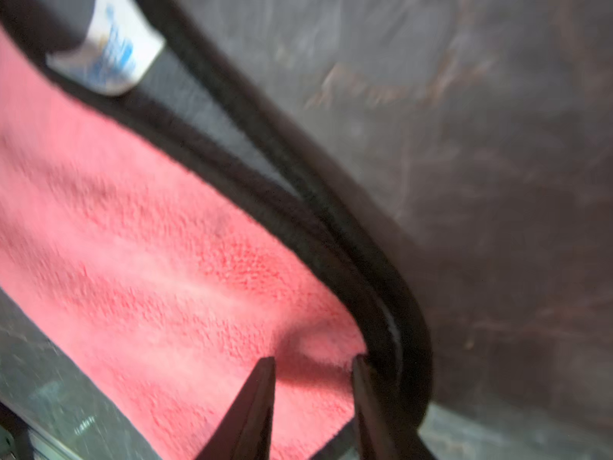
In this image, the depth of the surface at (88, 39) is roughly 99 mm.
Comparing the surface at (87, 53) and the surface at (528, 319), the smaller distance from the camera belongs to the surface at (528, 319).
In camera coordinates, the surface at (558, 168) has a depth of 64 mm.
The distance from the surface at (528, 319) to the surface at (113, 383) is 197 mm.
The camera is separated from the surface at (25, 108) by 109 mm.
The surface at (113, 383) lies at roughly 148 mm from the camera.
